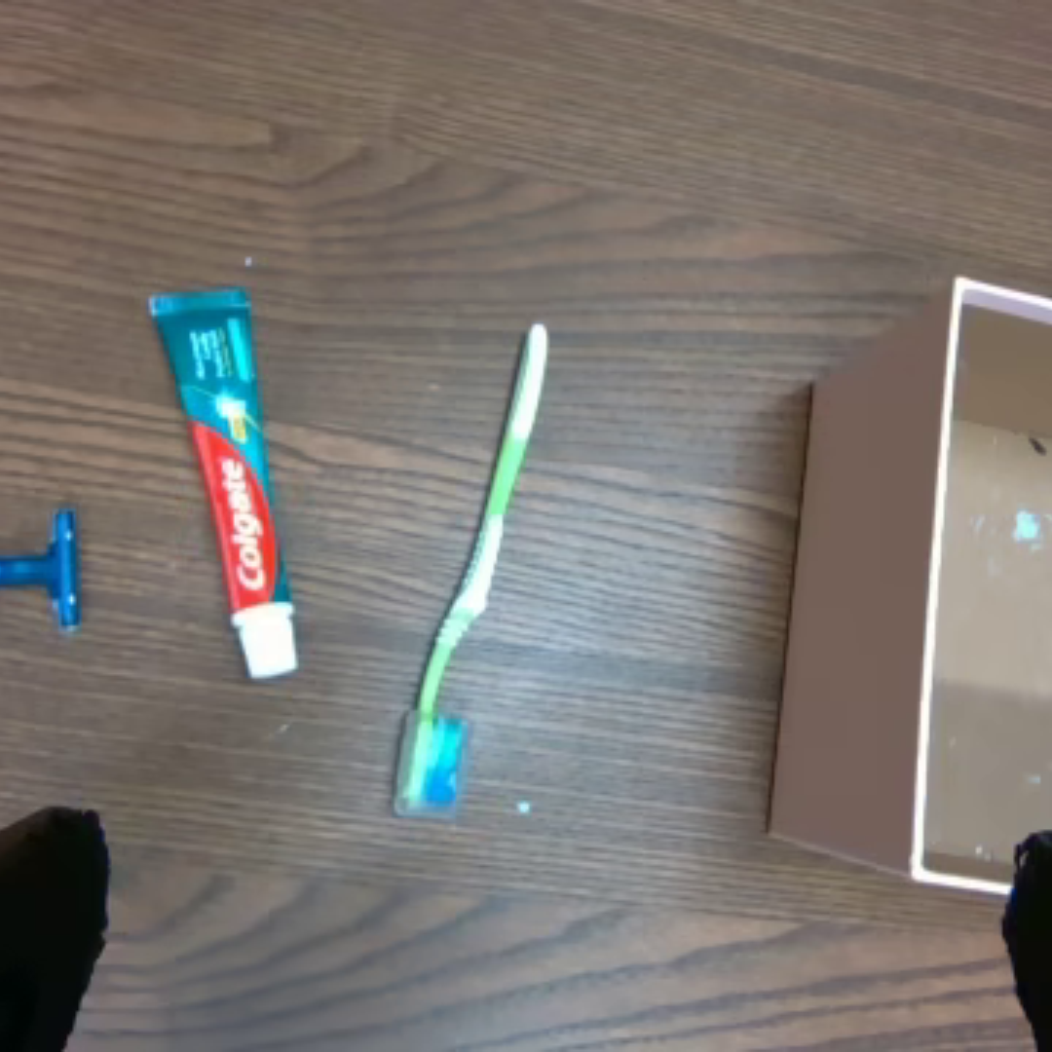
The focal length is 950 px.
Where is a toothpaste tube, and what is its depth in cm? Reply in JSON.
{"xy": [203, 319], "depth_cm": 34.8}
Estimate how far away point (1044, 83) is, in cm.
45.6
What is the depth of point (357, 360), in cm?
36.5
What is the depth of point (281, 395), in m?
0.358
